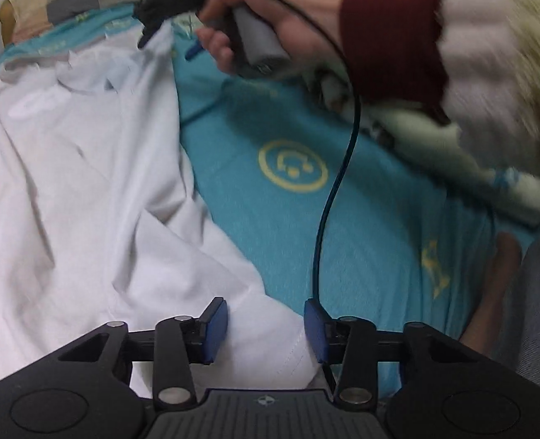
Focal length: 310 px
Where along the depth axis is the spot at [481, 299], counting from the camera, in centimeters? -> 21.4 cm.
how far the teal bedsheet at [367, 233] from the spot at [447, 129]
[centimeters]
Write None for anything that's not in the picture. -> 15.3 cm.
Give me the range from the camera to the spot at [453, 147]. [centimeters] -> 27.7 cm.
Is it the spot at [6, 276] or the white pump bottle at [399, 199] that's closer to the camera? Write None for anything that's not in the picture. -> None
